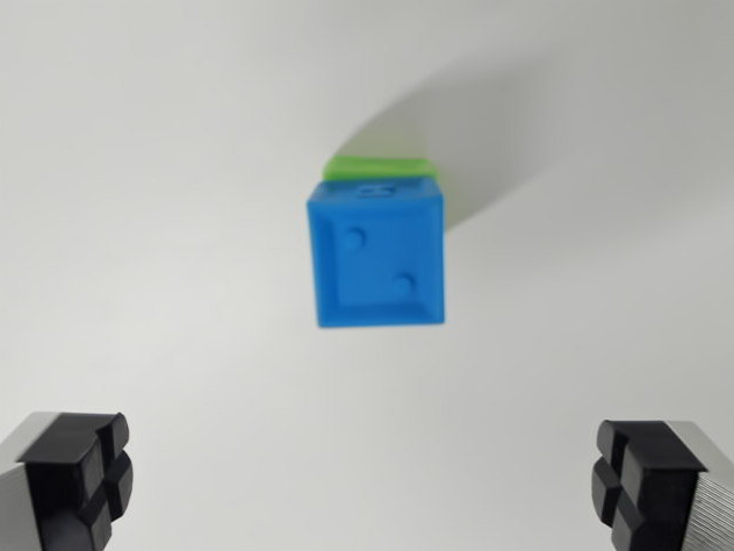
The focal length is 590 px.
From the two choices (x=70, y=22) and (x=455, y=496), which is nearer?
(x=70, y=22)

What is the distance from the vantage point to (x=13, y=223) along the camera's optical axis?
34.4 cm

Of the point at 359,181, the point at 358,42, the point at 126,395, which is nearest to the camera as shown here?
the point at 359,181

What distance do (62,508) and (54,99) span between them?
0.286 metres

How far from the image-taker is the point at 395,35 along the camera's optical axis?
30.9 centimetres

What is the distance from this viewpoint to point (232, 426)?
0.379 meters

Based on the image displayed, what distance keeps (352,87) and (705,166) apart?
0.198 meters

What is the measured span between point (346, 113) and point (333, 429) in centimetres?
19.6

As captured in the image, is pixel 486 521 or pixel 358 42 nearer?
pixel 358 42

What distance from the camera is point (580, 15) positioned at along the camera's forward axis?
0.304 meters

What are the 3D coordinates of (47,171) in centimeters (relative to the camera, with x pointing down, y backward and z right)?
(-5.8, -33.4, -17.9)

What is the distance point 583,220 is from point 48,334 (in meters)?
0.325

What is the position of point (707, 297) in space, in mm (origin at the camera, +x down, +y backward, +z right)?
(13, -345, 200)

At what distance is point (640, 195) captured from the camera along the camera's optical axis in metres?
0.329

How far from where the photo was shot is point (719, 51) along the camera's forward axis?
0.307 m

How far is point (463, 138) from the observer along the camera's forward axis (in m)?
0.323

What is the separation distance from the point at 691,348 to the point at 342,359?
0.212 m

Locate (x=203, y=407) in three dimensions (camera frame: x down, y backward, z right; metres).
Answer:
(0.084, -0.375, -0.103)

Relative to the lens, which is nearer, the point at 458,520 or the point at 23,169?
the point at 23,169

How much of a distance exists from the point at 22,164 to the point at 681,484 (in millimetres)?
353

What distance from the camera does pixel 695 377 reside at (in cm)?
36.0

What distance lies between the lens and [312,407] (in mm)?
374

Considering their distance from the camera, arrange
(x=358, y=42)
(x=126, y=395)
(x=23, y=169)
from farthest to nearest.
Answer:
(x=126, y=395)
(x=23, y=169)
(x=358, y=42)
